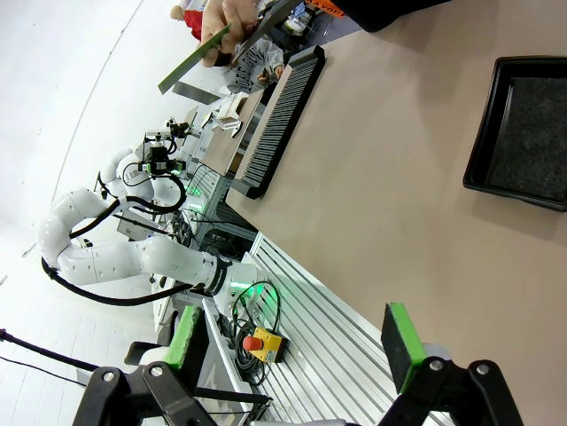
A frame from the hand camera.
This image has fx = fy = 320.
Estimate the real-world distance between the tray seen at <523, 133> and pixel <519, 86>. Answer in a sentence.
The vector from the tray seen at <523, 133> to pixel <519, 86> has a length of 72 mm.
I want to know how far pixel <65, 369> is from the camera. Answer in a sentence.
The z-distance from the camera to pixel <65, 369> is 2377 mm.
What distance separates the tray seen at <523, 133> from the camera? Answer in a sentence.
The tray seen at <523, 133> lies at roughly 284 mm from the camera.
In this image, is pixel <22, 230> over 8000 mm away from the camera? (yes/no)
No.
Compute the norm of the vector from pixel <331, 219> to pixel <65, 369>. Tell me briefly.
Straight-line distance, pixel <331, 219> to pixel <65, 369>: 3241 mm.
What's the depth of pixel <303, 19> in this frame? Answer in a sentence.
In this image, the depth of pixel <303, 19> is roughly 3366 mm.
